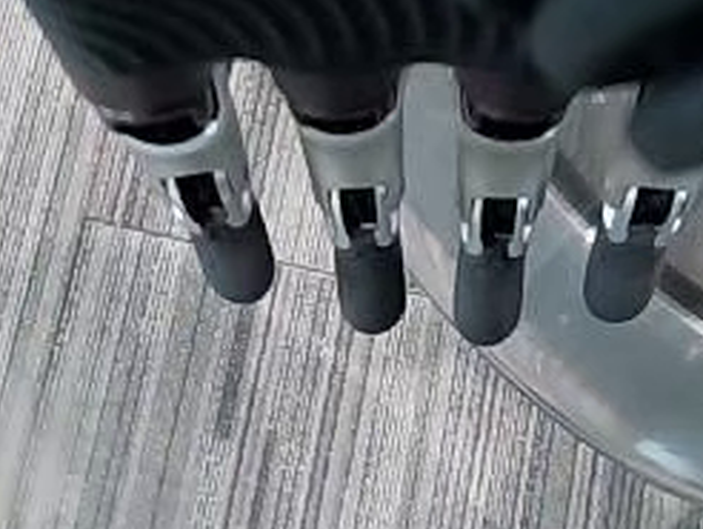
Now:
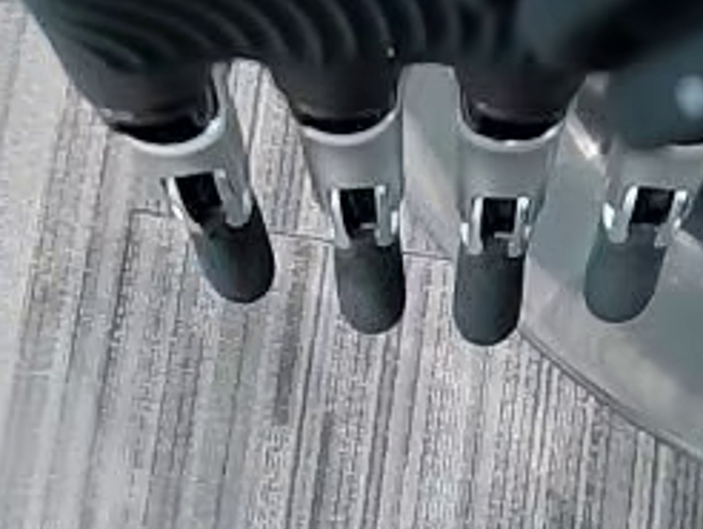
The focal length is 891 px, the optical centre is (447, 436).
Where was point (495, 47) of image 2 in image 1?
on the gripper
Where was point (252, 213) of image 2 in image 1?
on the gripper
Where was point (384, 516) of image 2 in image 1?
out of view
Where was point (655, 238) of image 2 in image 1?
on the gripper
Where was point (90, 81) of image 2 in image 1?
on the gripper
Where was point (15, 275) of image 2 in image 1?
out of view
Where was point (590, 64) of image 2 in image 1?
on the gripper
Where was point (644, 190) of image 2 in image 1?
on the gripper
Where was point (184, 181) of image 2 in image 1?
on the gripper
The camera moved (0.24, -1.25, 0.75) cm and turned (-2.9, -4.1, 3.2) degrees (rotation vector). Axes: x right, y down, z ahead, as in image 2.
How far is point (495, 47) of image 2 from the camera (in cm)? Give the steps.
In image 1: it moves with the camera, so can't triangulate
Estimated depth: about 8.7 cm
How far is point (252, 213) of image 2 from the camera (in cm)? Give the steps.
In image 1: it moves with the camera, so can't triangulate
Estimated depth: about 17.0 cm
